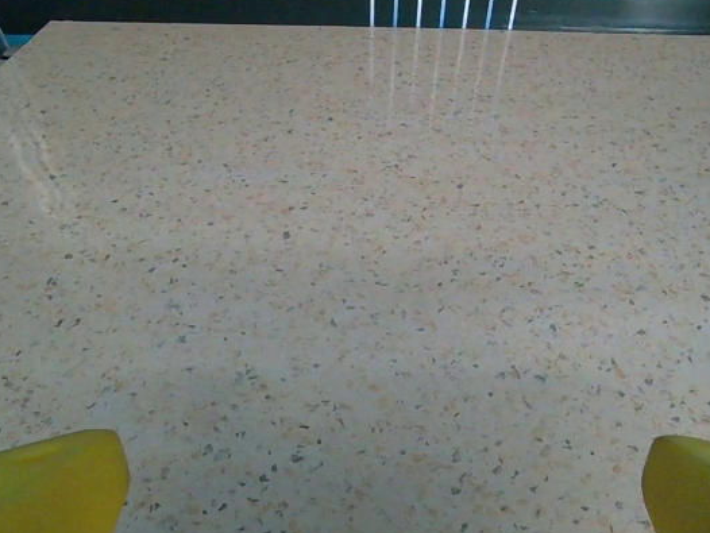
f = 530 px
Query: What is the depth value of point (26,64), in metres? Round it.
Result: 0.38 m
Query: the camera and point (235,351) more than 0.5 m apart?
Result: No
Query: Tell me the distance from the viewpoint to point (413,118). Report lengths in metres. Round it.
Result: 0.32 m
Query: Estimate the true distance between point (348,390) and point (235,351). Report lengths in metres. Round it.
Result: 0.05 m
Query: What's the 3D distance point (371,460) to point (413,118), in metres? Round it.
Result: 0.22 m
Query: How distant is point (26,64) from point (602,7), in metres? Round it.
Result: 0.43 m
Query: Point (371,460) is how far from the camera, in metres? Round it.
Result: 0.17 m
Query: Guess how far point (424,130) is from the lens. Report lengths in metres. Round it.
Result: 0.32 m
